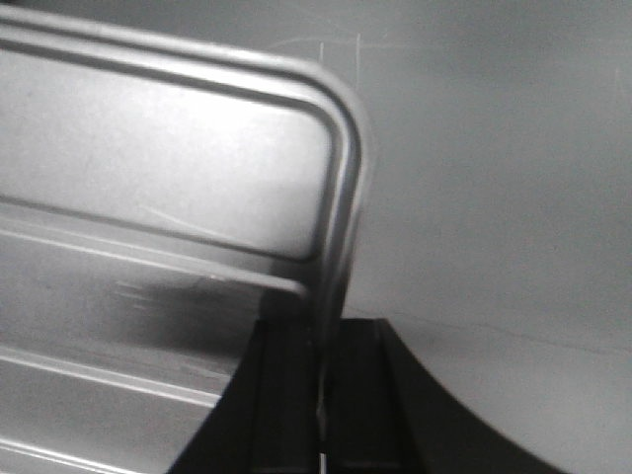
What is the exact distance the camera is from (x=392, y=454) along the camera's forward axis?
7.5cm

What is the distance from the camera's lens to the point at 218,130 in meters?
0.11

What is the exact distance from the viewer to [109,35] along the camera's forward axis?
10.7 cm

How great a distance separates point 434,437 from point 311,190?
0.195ft

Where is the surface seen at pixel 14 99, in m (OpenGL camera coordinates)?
(-0.071, 0.029, -0.116)

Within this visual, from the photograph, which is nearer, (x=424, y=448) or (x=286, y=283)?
(x=424, y=448)

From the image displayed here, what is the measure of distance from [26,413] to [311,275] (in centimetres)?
9.4

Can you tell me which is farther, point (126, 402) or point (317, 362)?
point (126, 402)

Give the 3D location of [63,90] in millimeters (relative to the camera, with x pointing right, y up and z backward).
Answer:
(-58, 30, -114)

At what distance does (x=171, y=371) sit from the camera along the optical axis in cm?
12.9

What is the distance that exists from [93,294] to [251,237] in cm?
4.1

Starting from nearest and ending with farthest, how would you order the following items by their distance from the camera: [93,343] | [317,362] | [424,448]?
[424,448] < [317,362] < [93,343]

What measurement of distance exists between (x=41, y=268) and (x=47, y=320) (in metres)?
0.01

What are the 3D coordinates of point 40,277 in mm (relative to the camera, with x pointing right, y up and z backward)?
(-67, -14, -121)

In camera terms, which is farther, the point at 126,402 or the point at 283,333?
the point at 126,402

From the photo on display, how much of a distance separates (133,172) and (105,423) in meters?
0.07

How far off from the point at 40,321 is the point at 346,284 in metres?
0.08

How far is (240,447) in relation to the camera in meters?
0.07

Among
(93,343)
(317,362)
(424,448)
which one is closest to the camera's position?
(424,448)

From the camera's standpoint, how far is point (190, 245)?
11.9 centimetres

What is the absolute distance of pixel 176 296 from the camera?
0.12 m

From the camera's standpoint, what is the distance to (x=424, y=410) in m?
0.08

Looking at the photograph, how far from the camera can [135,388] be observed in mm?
131
